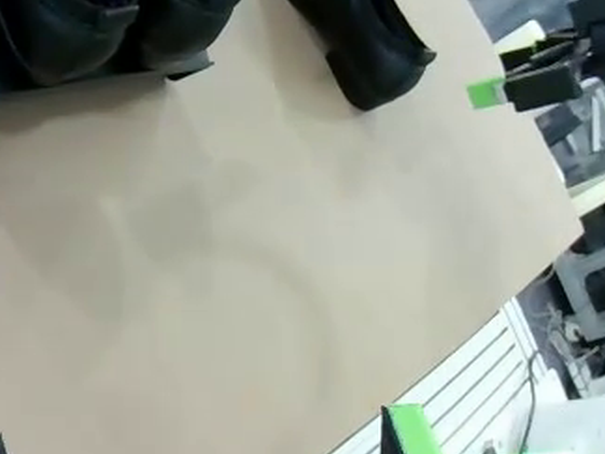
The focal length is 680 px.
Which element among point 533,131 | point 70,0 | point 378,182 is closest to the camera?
point 70,0

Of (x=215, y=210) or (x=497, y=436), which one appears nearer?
(x=215, y=210)

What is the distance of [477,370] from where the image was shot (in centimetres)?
94.9

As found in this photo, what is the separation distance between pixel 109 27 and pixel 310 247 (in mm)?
311

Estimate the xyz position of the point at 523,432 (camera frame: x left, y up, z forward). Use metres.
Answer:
(-0.344, -0.305, 0.968)

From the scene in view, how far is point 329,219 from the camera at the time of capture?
0.652 metres

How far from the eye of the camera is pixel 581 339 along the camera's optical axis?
2727 millimetres

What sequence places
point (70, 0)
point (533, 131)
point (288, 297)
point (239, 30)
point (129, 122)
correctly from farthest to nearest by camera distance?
point (533, 131)
point (239, 30)
point (288, 297)
point (129, 122)
point (70, 0)

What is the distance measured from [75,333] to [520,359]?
78.9 centimetres

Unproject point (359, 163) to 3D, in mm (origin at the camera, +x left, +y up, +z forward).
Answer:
(-61, 66, 714)

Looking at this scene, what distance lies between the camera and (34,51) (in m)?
0.375

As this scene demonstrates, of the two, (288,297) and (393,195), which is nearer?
(288,297)

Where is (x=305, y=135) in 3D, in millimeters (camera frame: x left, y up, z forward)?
(-4, 91, 672)

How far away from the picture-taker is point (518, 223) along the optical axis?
900 millimetres

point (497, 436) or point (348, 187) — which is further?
point (497, 436)

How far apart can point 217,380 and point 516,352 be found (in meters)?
0.672

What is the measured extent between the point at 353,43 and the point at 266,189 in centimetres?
20.9

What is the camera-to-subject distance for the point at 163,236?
20.44 inches

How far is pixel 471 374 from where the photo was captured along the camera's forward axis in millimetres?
939

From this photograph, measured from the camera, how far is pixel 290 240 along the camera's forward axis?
1.997 feet

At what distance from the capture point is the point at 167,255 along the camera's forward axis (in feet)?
1.695

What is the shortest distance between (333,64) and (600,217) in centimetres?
238.0

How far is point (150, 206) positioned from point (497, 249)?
48.9cm
